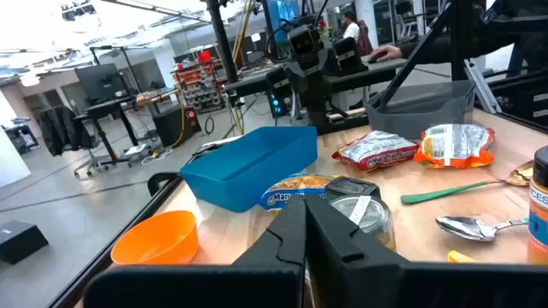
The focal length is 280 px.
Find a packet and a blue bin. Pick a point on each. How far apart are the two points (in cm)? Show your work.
Packet: at (457, 144), depth: about 43.1 cm
Blue bin: at (216, 180), depth: about 46.7 cm
Difference across the image: about 39.0 cm
Depth difference = 46.7 - 43.1 = 3.6 cm
Distance = sqrt(difference across the image^2 + depth difference^2) = sqrt(39.0^2 + 3.6^2) = 39.2 cm
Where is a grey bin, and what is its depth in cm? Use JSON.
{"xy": [425, 97], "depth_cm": 65.5}
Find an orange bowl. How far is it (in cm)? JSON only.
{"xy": [158, 242], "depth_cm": 43.7}
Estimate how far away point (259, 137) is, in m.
0.708
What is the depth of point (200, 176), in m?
0.499
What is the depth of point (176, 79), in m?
4.785
